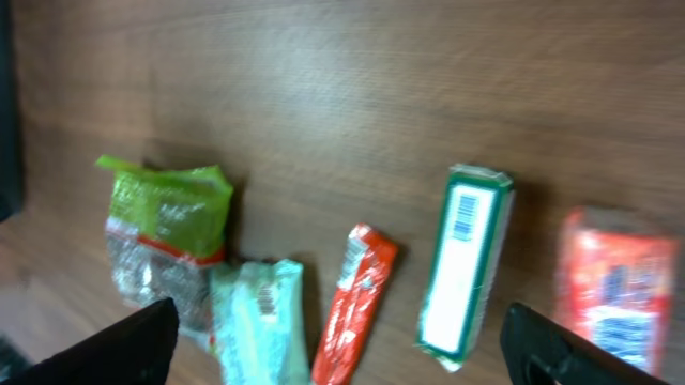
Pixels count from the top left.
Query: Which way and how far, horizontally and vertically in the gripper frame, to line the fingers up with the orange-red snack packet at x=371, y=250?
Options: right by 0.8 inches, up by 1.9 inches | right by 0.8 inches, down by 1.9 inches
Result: right by 0.8 inches, down by 1.9 inches
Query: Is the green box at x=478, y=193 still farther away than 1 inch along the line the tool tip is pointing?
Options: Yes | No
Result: Yes
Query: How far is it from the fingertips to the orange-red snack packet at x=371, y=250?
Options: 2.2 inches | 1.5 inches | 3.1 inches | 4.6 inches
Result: 4.6 inches
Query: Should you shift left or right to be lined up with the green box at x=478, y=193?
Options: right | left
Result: right
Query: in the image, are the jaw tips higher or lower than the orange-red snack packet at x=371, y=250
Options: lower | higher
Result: lower
